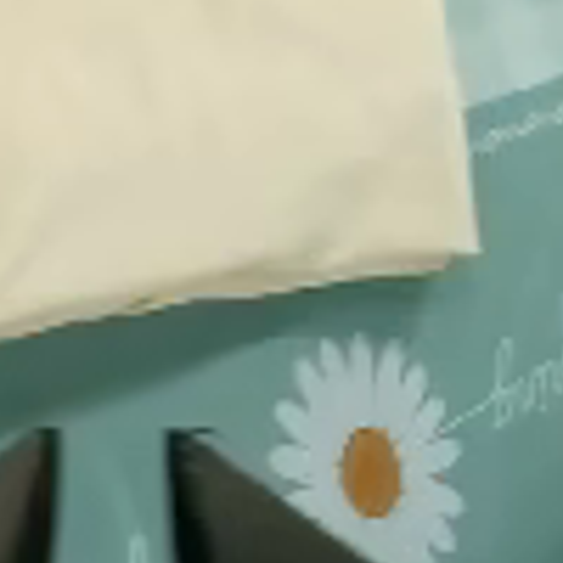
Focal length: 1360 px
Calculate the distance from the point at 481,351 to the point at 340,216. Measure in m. 0.159 m or so.
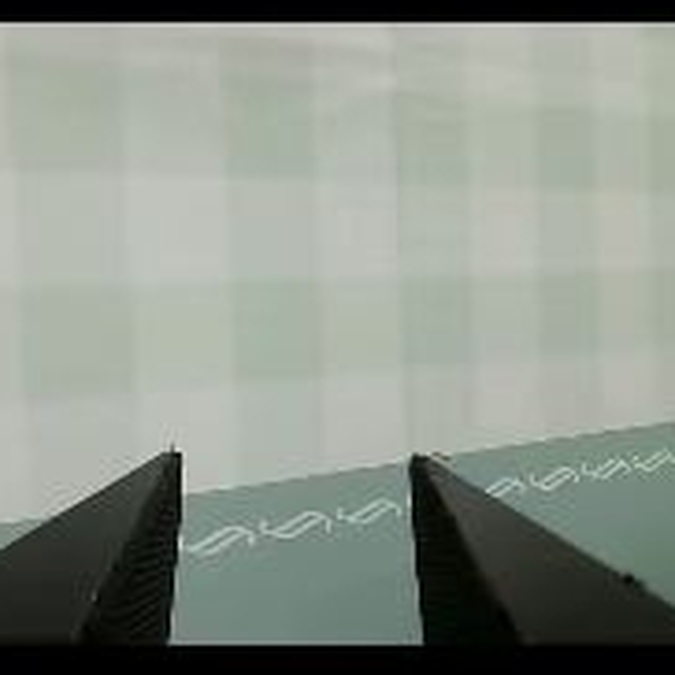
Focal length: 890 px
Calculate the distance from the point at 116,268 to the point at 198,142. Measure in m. 0.057 m or so.
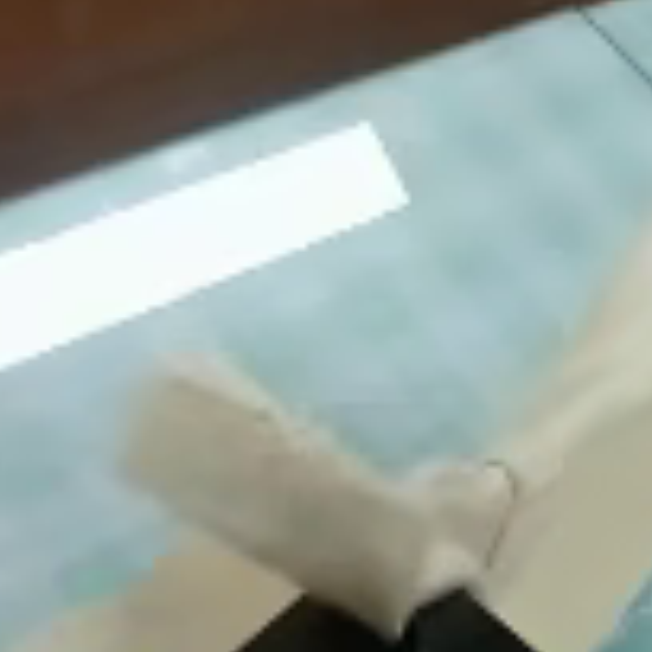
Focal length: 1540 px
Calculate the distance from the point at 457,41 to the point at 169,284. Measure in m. 0.316 m or so.
